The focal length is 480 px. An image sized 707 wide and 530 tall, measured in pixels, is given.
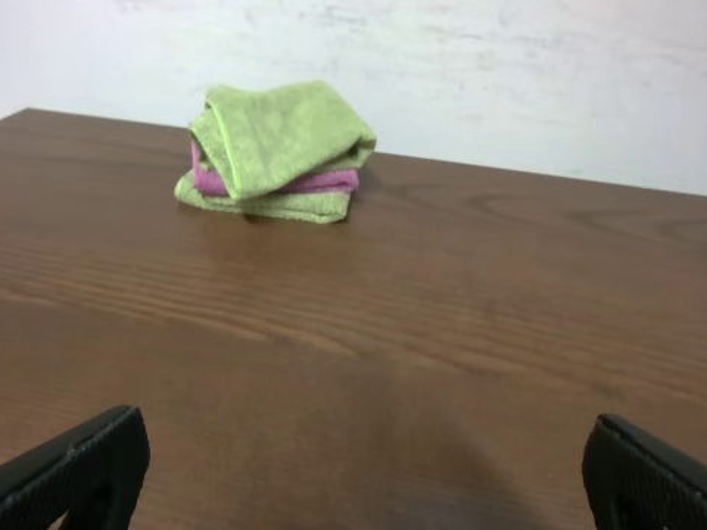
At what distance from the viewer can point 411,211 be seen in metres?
0.502

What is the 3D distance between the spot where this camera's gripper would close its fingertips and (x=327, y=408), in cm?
20.8

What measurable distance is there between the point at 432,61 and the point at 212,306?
41.0 centimetres

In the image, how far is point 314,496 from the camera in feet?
0.816

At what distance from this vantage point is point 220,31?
604mm

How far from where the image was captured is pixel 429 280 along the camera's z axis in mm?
407

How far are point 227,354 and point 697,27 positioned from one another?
60.0 centimetres

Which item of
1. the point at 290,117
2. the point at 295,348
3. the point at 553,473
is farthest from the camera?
the point at 290,117

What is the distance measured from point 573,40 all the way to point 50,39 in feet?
2.195

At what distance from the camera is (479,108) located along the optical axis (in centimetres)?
60.1

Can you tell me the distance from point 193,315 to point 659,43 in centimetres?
57.6

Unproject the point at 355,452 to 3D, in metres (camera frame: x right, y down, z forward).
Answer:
(0.001, 0.107, 0.272)

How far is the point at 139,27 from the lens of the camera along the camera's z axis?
2.022 feet

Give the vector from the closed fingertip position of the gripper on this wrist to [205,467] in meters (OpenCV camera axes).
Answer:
(-0.081, 0.076, 0.164)

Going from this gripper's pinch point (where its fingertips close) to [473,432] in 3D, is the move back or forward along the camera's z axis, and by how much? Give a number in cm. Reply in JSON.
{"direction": "forward", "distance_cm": 19.2}

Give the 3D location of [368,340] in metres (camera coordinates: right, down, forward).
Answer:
(0.011, 0.055, 0.345)

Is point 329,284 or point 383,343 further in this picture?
point 329,284

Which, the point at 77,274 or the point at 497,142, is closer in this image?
the point at 77,274

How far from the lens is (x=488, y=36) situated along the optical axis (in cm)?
55.8

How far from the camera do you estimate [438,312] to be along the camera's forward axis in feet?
1.227

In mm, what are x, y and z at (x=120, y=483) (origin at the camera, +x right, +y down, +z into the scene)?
(-43, 40, 87)

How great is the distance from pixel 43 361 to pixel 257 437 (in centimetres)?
15.5

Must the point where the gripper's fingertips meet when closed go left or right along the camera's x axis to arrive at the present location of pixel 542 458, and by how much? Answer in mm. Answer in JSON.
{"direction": "right", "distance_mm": 109}

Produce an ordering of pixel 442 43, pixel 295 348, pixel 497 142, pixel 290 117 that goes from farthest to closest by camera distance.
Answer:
1. pixel 497 142
2. pixel 442 43
3. pixel 290 117
4. pixel 295 348

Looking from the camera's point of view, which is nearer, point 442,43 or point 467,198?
point 467,198

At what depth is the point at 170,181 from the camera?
525mm

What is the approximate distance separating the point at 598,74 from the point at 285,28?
1.255 ft
